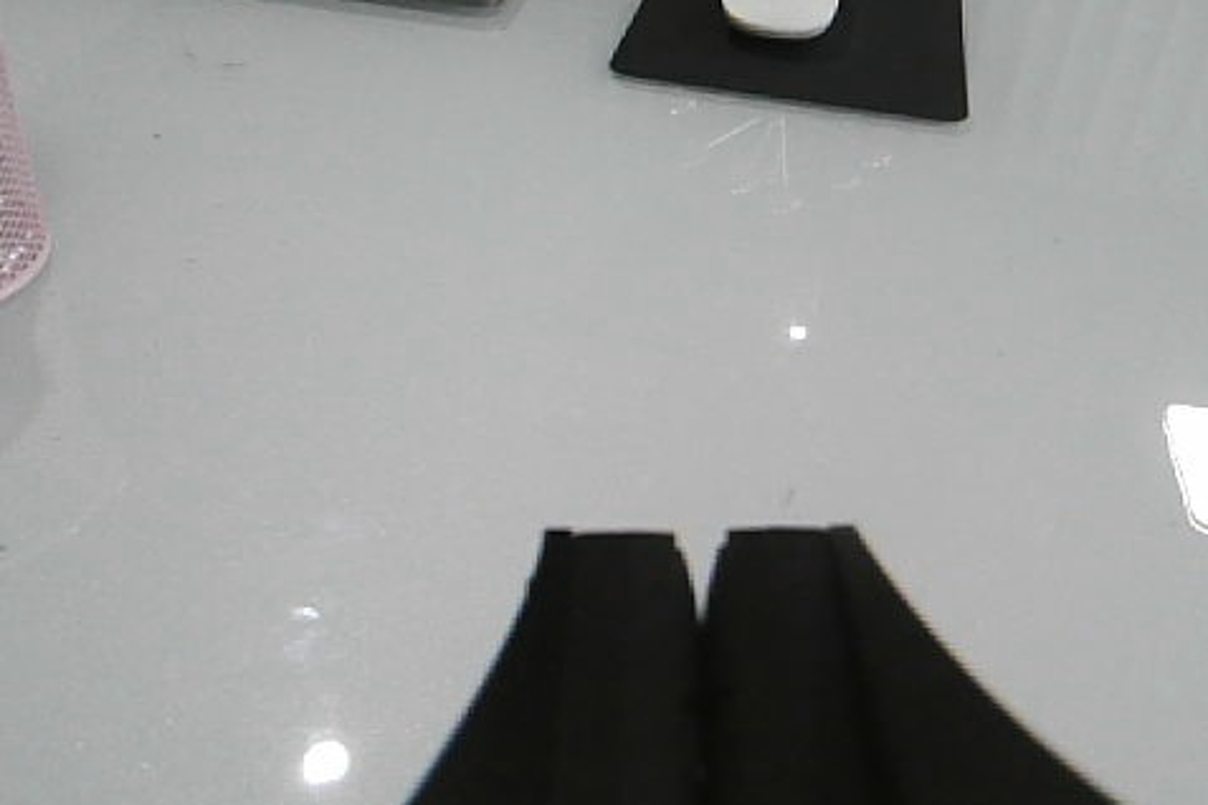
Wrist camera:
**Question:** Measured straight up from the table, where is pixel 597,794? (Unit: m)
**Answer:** 0.17

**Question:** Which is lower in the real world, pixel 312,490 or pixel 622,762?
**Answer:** pixel 312,490

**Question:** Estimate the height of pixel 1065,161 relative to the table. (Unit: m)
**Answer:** 0.00

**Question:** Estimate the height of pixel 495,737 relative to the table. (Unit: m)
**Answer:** 0.17

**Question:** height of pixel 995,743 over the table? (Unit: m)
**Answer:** 0.17

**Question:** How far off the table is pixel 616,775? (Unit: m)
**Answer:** 0.17

